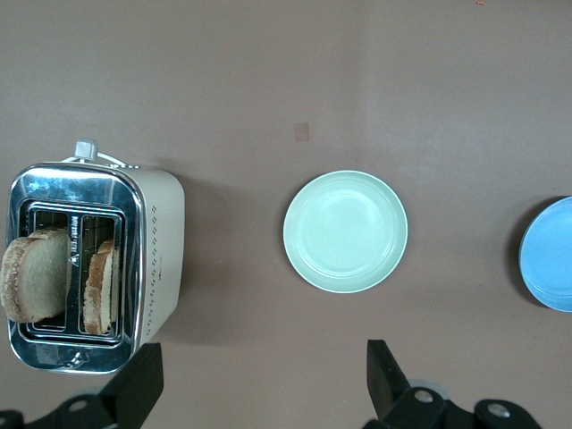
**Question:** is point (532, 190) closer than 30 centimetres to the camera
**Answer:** No.

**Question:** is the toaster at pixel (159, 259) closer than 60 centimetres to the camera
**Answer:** Yes.

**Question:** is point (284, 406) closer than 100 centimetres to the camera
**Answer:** Yes.

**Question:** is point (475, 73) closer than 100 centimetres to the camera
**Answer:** Yes.

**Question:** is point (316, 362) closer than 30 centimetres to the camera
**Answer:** No.

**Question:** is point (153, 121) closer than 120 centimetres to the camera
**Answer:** Yes.

